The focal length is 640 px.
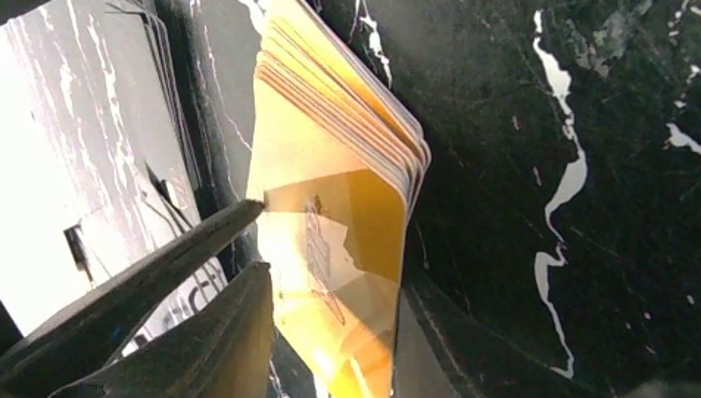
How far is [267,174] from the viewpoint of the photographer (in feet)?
0.532

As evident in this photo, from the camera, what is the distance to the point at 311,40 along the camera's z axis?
135mm

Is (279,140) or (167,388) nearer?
(167,388)

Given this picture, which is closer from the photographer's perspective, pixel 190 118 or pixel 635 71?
pixel 635 71

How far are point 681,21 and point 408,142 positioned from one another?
0.057 m

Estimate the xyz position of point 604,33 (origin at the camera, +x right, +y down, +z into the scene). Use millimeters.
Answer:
(34, -22, 85)

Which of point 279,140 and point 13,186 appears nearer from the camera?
point 279,140

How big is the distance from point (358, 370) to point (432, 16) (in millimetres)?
89

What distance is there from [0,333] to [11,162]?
1.945 feet

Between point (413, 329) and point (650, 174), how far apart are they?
4.9 centimetres

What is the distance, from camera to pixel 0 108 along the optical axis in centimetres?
66.2

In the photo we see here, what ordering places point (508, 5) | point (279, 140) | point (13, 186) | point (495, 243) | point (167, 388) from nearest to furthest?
point (167, 388) < point (508, 5) < point (495, 243) < point (279, 140) < point (13, 186)

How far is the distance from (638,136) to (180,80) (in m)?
0.181

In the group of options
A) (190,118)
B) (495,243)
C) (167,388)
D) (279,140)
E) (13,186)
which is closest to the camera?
(167,388)

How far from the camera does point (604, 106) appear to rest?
0.090 meters

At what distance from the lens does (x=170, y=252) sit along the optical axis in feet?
0.486

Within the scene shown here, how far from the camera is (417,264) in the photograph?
14.6 cm

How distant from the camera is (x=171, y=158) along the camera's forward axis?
0.250 m

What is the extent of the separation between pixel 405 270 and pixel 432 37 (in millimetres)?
50

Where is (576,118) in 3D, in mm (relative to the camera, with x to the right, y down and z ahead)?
(33, -12, 94)

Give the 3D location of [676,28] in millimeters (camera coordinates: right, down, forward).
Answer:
(39, -21, 77)

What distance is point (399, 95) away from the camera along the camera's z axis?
0.419ft

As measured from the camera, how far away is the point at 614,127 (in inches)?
3.52
